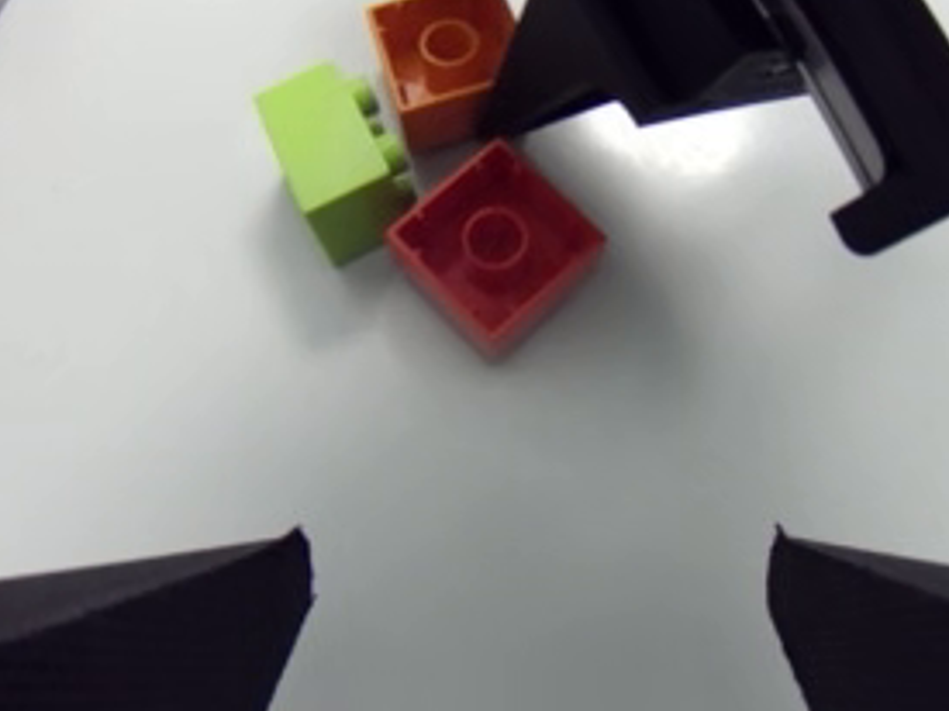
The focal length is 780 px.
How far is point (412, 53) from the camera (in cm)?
16.8
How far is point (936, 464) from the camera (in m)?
0.17
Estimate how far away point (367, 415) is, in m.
0.17
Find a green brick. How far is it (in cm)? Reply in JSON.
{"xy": [343, 163], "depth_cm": 14.6}
